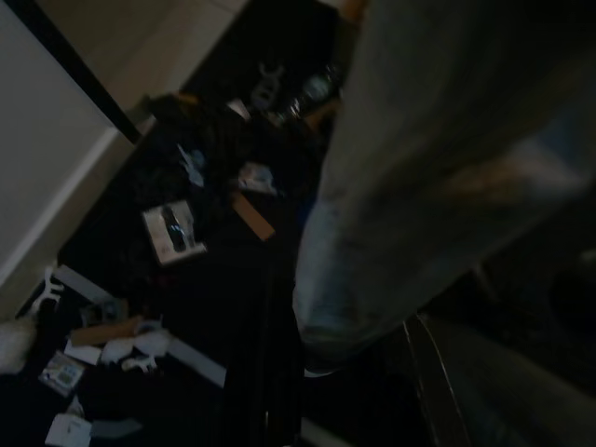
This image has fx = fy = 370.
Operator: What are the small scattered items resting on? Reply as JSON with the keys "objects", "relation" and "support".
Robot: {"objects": "small scattered items", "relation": "on", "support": "dark surface"}
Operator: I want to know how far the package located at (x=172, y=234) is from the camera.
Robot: Estimated at 676 millimeters.
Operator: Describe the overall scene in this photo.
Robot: It is a dim, slightly blurry view looking down at a dark surface scattered with many small items, including pale pieces, flat strips and small packages. A large, pale, out-of-focus shape hangs across the right side. A light-coloured wall or panel is at the upper left.
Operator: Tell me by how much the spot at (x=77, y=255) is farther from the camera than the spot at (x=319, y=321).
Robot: The gap is 604 millimeters.
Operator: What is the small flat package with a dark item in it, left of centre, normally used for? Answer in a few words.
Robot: Holding and protecting a product
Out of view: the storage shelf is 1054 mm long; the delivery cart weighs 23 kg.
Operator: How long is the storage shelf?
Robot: The storage shelf is 1054 mm long.
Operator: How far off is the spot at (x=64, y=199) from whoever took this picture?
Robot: Around 627 millimeters.
